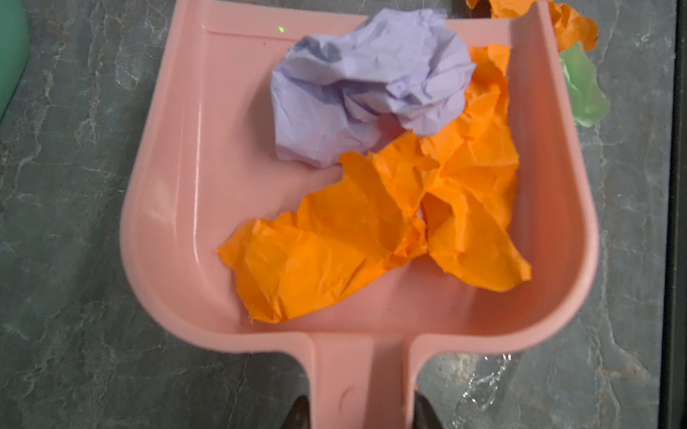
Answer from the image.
Prompt: How far into the scene is pixel (x=295, y=235), counting from the camera, in centimetres? No need to be exact.
Response: 12

Prompt: Along the viewing direction, how far away is pixel (x=329, y=49), in centimetres? No need to be exact.
Response: 12

Prompt: Can you tell how far pixel (x=35, y=237) is from the camera, in centimetres? No need to be exact.
Response: 17

Prompt: Which one's nearer, pixel (x=589, y=11) or pixel (x=10, y=366)?
Response: pixel (x=10, y=366)

Prompt: How far off is pixel (x=678, y=148) from pixel (x=295, y=235), in centimetres? No need to be exact.
Response: 25

